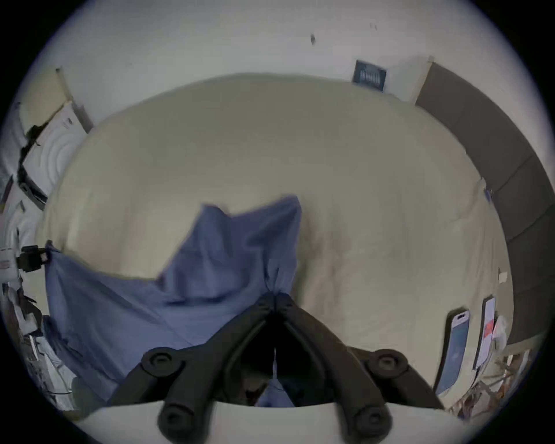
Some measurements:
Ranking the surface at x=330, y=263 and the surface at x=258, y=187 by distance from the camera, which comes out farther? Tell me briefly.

The surface at x=258, y=187, I'd say.

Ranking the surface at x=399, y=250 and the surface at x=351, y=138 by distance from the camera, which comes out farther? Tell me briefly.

The surface at x=351, y=138, I'd say.

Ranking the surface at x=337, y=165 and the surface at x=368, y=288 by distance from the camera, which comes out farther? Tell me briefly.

The surface at x=337, y=165, I'd say.

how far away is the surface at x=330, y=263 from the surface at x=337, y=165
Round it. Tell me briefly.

Somewhere around 15 centimeters.

